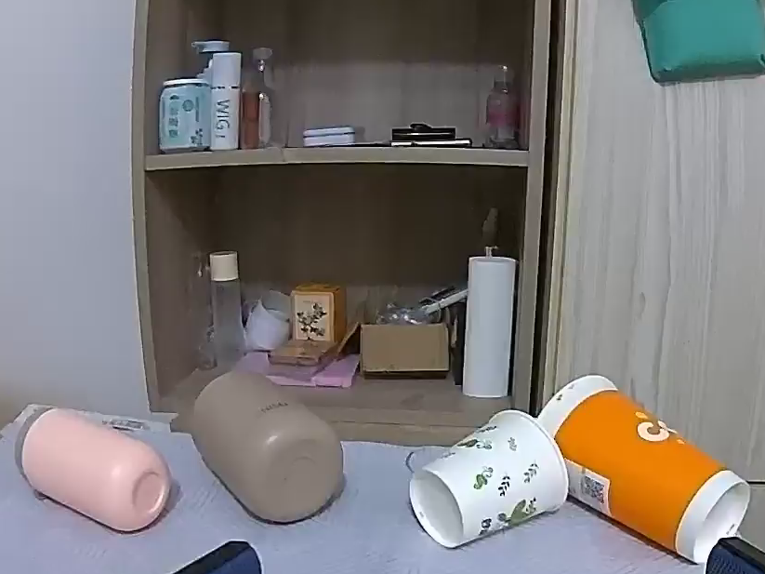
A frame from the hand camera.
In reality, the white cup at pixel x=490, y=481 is 6.1 centimeters wide.
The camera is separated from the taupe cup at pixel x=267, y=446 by 40.5 centimeters.
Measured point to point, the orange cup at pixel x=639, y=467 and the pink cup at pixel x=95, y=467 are 34.4 centimeters apart.
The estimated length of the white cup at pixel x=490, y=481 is 10.0 centimeters.
